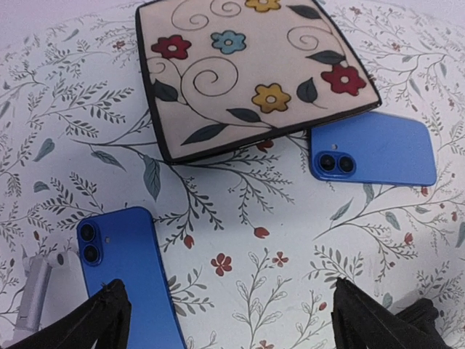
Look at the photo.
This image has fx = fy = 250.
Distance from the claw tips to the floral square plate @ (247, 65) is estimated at 0.198 m.
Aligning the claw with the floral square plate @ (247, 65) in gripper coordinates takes 0.015 m right and 0.082 m up.
